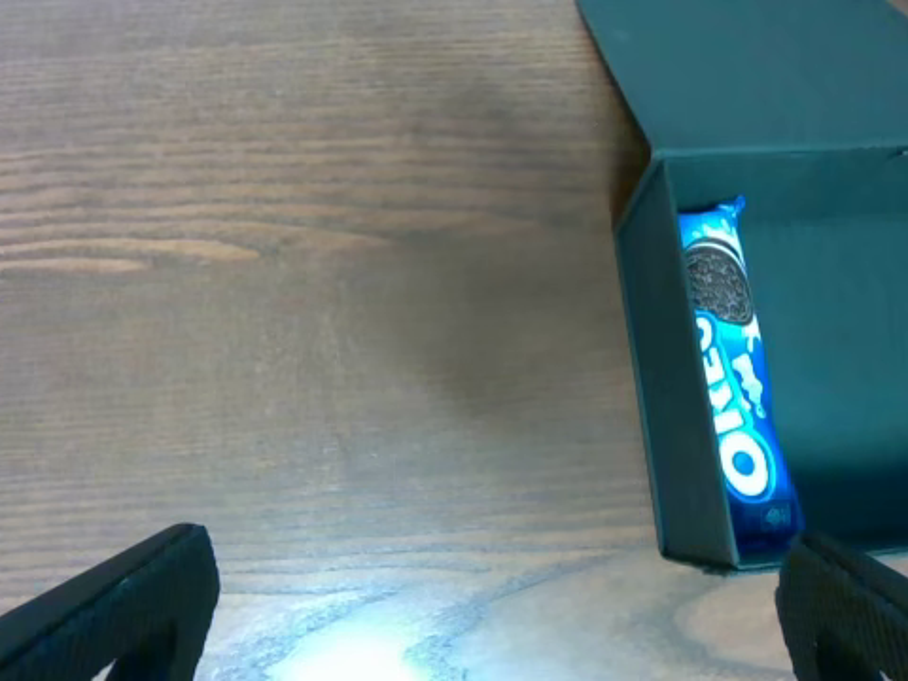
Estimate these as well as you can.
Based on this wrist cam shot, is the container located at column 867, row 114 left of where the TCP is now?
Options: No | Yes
No
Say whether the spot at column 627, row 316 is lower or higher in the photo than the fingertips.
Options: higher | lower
higher
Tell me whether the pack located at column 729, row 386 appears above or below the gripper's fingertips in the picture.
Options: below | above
above
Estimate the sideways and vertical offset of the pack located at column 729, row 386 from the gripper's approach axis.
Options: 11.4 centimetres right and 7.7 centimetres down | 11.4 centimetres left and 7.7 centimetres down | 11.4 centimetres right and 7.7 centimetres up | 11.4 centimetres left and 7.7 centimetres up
11.4 centimetres right and 7.7 centimetres down
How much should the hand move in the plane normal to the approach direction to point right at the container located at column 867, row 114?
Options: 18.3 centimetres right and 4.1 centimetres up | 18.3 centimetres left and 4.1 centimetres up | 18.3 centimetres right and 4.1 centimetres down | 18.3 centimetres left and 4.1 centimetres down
18.3 centimetres right and 4.1 centimetres up
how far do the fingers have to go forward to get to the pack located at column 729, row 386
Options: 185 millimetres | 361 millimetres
185 millimetres
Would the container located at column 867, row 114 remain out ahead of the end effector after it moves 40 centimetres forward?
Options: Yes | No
No
